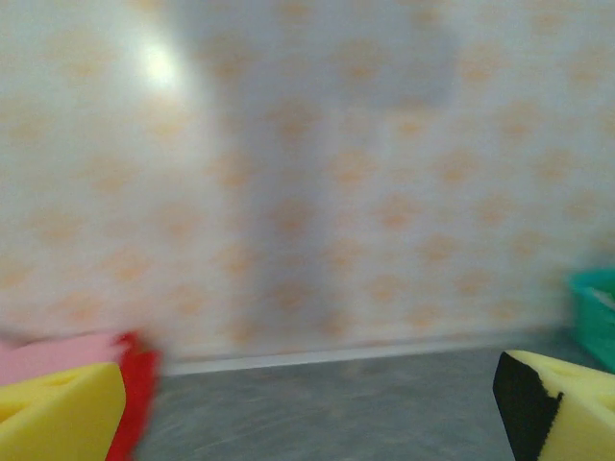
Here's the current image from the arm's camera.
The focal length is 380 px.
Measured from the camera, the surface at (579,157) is 507 mm away.
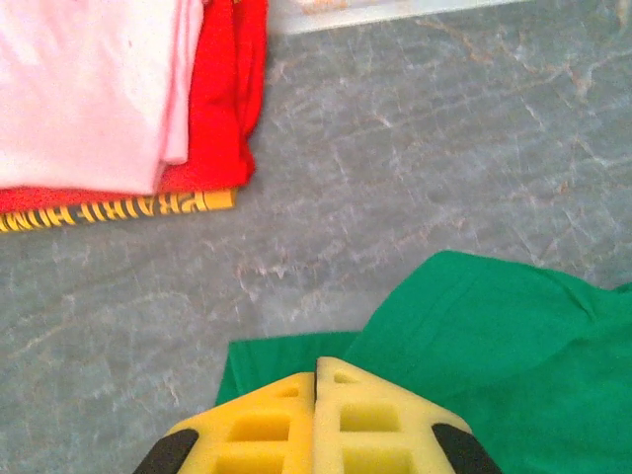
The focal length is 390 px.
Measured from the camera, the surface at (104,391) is 276 mm away.
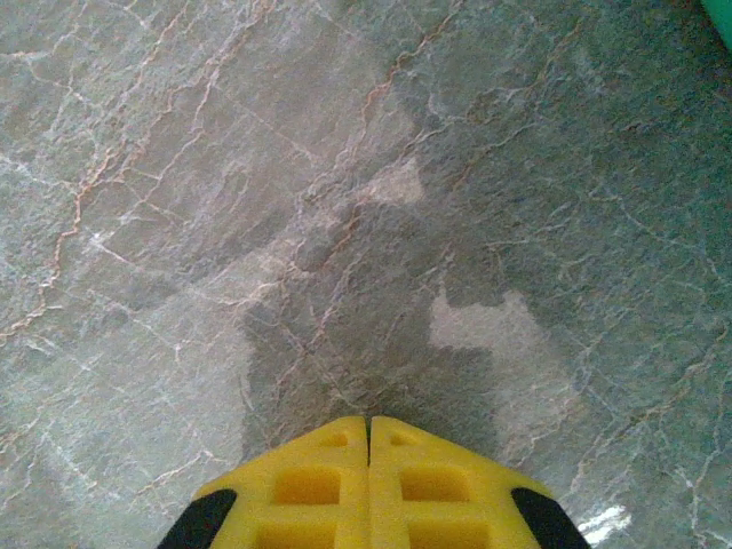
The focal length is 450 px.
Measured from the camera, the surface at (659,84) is 93 mm away.
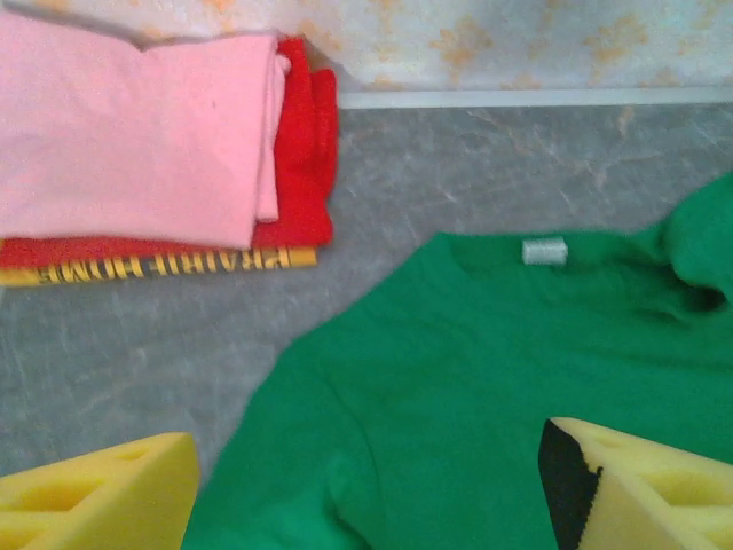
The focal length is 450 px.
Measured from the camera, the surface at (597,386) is 327 mm away.
